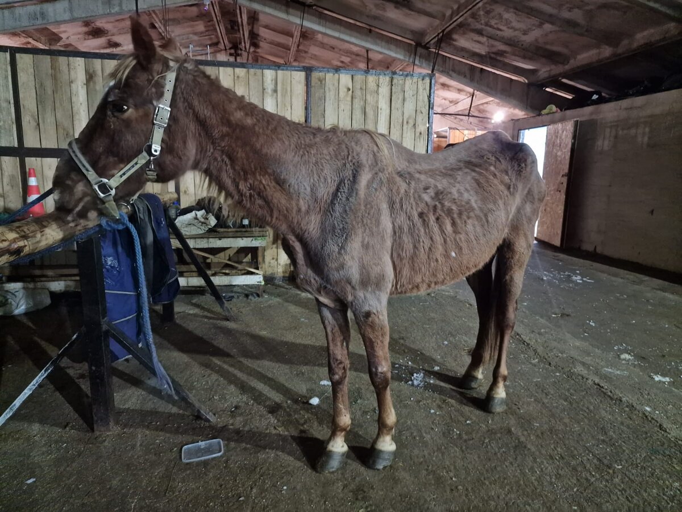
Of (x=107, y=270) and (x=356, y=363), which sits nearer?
(x=107, y=270)

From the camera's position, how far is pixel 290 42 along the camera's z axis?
9.75m

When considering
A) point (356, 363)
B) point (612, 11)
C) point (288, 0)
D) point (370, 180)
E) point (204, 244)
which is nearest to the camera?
point (370, 180)

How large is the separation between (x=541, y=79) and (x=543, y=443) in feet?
27.8

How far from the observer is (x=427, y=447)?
2094 millimetres

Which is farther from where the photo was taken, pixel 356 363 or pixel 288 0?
pixel 288 0

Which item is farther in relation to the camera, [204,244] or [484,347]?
[204,244]

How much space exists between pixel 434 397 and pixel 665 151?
259 inches

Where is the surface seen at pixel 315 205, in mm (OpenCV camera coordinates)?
(-125, -252, 1767)

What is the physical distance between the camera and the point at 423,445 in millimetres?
2107

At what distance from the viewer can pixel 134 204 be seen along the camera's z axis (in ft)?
9.42

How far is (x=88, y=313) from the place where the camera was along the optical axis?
6.91 feet

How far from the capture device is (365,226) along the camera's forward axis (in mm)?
1764

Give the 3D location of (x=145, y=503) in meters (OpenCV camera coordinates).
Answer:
(-0.94, 1.18, 1.70)

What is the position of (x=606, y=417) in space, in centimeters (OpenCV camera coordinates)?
(175, 107, 236)

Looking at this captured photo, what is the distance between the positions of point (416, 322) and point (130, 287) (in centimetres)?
277

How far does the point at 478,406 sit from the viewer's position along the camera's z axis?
2492 mm

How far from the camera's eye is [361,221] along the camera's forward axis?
176 cm

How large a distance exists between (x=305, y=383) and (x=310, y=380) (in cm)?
5

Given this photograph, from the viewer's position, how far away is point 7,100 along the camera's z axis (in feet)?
14.4

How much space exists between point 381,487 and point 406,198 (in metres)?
1.50

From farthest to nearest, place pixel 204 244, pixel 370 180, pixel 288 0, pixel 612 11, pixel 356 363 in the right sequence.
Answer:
pixel 288 0 > pixel 612 11 > pixel 204 244 > pixel 356 363 > pixel 370 180

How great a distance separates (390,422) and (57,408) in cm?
225
